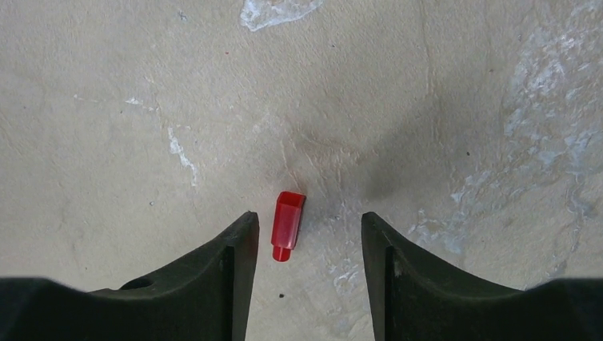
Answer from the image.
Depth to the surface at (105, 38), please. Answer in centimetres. Maybe 15.2 centimetres.
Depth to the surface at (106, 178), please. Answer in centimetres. Maybe 17.9 centimetres.
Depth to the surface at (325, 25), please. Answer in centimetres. Maybe 13.6 centimetres.
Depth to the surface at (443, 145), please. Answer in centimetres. Maybe 14.5 centimetres.
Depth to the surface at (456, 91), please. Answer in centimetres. Maybe 13.6 centimetres.
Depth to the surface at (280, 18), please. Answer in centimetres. Maybe 13.8 centimetres.
